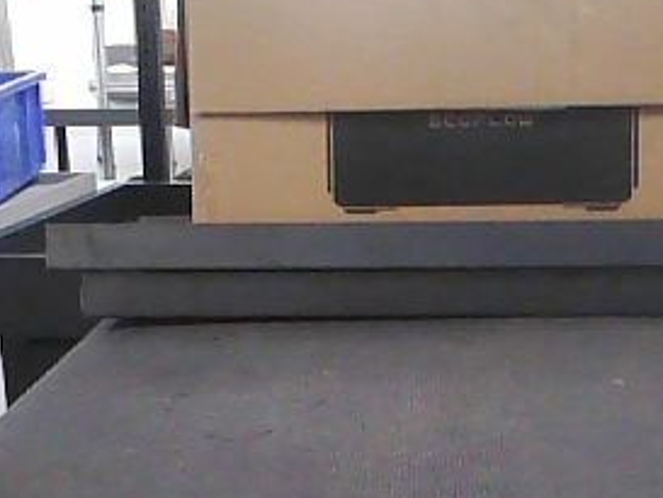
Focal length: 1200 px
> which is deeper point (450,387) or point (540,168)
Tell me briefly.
Farther: point (540,168)
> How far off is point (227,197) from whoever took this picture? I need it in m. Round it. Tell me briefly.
It's roughly 0.97m from the lens.
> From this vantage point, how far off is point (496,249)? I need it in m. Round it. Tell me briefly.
The depth is 0.94m.
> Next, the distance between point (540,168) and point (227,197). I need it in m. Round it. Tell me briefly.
Approximately 0.25m.
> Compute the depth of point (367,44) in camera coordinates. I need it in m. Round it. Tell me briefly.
I'd estimate 0.95m.
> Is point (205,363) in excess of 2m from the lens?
No.
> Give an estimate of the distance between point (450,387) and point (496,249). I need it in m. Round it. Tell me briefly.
Best guess: 0.19m.
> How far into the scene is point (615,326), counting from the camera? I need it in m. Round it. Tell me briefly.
0.92m, roughly.
